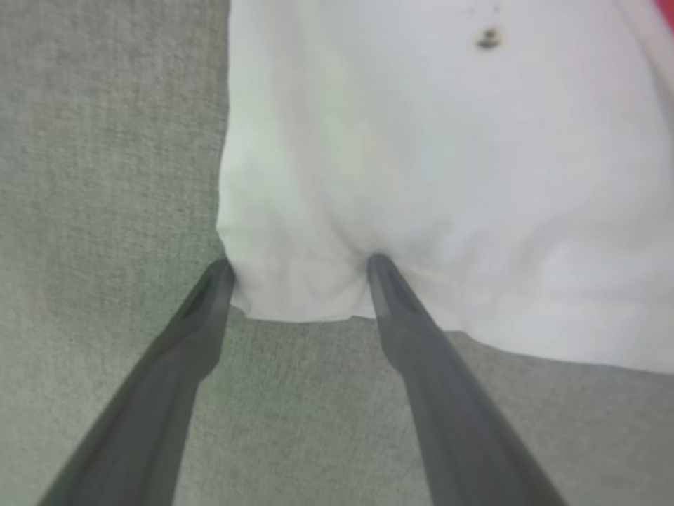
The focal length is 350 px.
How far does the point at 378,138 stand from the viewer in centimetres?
7.6

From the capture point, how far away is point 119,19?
0.213ft

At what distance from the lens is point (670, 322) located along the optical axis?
0.090 metres

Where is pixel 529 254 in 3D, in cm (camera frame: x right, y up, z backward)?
(4.6, 0.0, -8.5)

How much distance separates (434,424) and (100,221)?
8.9 centimetres

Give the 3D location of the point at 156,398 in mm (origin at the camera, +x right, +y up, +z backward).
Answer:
(-32, -26, -61)

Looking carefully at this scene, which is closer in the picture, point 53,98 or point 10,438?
point 53,98

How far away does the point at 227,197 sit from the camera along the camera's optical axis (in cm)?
8.0

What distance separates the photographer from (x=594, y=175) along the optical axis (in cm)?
7.7

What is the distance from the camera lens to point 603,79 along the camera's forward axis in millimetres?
70

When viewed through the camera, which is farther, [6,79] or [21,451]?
[21,451]

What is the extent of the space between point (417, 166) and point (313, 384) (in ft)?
0.216

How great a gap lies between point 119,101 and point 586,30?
97 mm

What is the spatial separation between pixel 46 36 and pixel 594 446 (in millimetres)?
182

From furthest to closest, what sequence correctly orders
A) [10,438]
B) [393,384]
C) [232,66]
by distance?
1. [10,438]
2. [393,384]
3. [232,66]

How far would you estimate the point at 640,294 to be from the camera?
3.44 inches

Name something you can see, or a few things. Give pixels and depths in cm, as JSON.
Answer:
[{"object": "flat white sleeve", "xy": [432, 175], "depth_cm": 7.9}]

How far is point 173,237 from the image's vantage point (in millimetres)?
84
